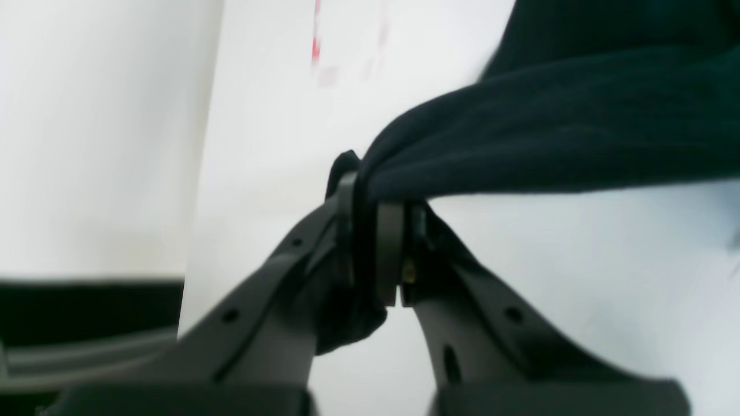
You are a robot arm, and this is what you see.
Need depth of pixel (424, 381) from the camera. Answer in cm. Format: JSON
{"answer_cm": 24.1}
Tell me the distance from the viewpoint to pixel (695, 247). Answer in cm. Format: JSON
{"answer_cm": 18.9}
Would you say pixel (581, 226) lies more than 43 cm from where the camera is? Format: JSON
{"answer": false}
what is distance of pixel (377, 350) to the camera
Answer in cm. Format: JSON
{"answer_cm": 26.1}
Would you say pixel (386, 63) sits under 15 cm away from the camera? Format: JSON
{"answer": false}
